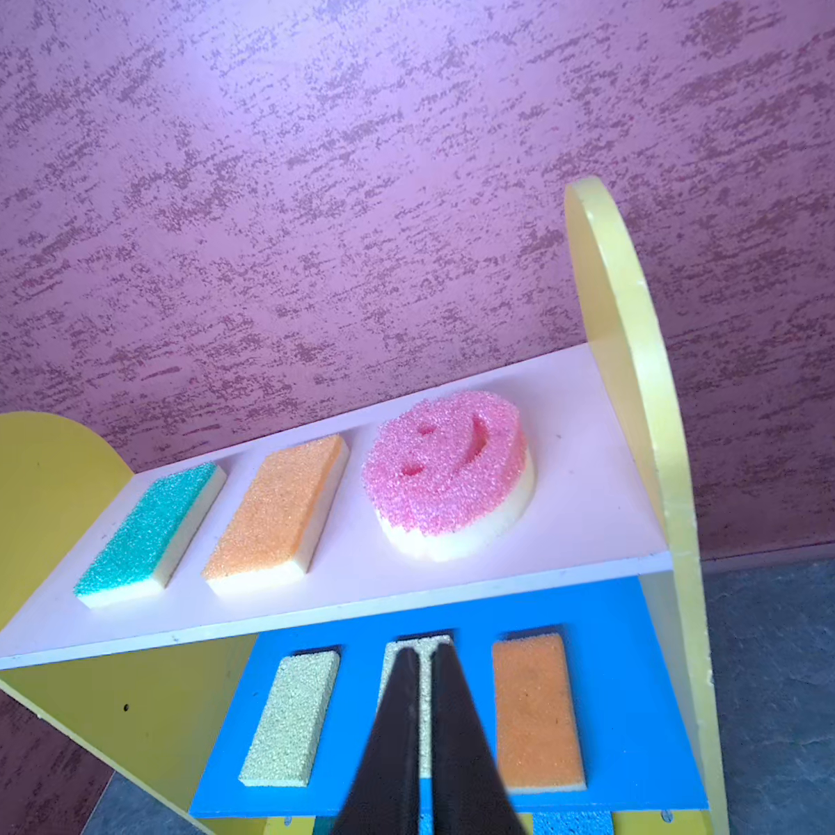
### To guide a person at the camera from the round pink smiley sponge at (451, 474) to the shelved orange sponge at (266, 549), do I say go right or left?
left

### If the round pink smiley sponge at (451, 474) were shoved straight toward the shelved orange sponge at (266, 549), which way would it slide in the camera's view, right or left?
left

